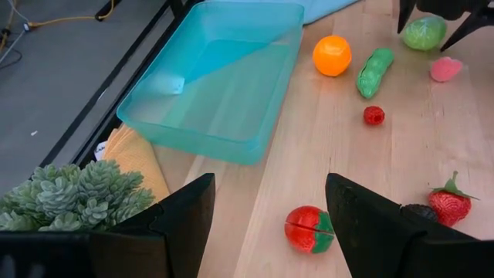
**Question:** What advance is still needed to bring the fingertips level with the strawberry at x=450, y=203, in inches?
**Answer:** 4.0 in.

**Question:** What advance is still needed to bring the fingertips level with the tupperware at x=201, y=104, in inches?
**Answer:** 11.1 in.

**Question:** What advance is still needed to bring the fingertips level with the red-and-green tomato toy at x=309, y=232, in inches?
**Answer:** 3.4 in.

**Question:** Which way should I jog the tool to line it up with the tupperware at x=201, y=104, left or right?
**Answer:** Left.

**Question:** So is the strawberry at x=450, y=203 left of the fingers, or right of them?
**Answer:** Right.

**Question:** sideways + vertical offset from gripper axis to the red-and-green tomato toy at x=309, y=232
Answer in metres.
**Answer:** Right: 0.044 m and down: 0.098 m.

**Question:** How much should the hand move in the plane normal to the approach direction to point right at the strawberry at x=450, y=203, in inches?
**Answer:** Right: 6.9 in and down: 3.0 in.

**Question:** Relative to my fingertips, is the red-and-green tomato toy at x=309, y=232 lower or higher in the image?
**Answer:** Lower.

